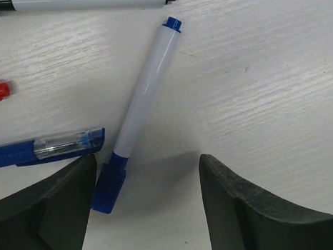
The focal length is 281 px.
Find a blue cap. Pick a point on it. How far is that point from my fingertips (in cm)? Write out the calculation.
Where the fingertips would meet: at (147, 158), depth ~ 14.9 cm
Blue cap: at (108, 184), depth ~ 14.9 cm
Ahead = object depth - fingertip depth = 14.9 - 14.9 = 0.0 cm
Right of the fingertips ~ -2.1 cm
Down from the fingertips ~ 1.4 cm
Straight-line distance = sqrt(ahead**2 + right**2 + down**2) = sqrt(0.0**2 + (-2.1)**2 + 1.4**2) = 2.5 cm
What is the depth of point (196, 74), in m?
0.141
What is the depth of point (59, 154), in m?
0.142
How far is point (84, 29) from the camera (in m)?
0.131
